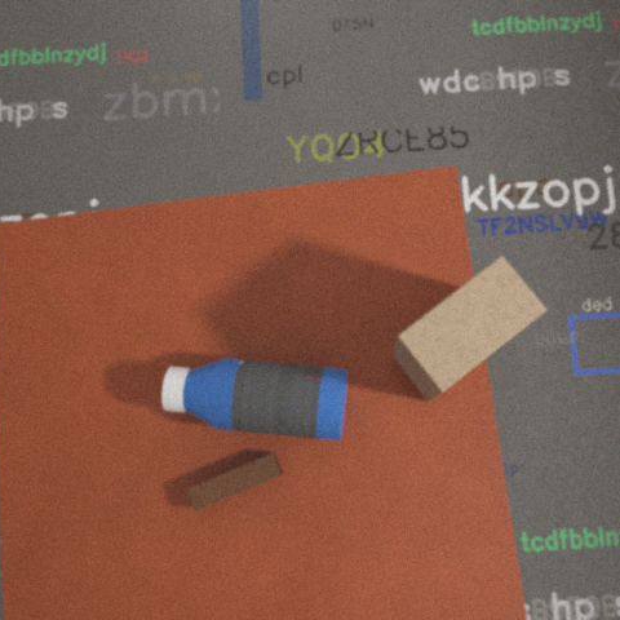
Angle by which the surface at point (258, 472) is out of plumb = 90°
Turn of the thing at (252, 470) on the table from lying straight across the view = 22°
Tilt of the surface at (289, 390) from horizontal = 12°
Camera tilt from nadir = 11°
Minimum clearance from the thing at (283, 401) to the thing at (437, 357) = 34 mm
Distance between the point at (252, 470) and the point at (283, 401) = 60 mm
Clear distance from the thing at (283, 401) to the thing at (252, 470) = 13 mm
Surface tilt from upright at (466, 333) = 90°
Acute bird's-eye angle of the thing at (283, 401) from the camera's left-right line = 6°
